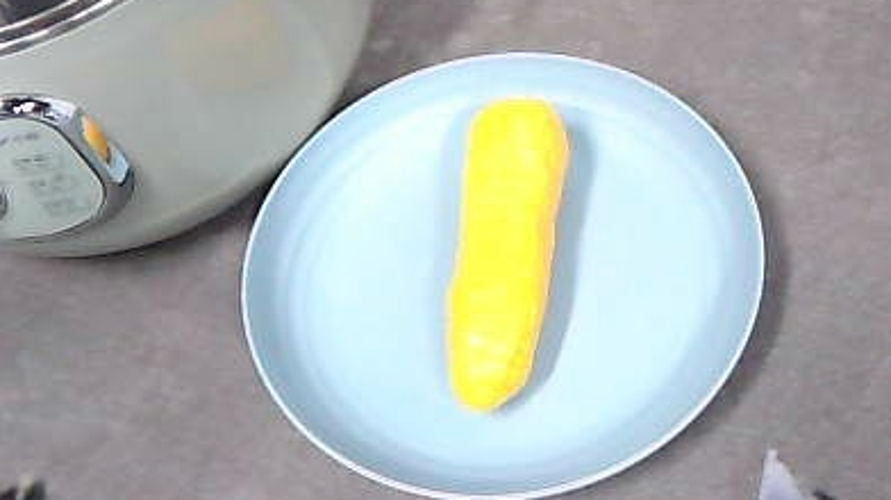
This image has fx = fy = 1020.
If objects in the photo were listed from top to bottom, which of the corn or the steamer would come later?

The corn.

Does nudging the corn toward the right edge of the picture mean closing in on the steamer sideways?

No.

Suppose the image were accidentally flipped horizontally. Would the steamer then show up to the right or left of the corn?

Right.

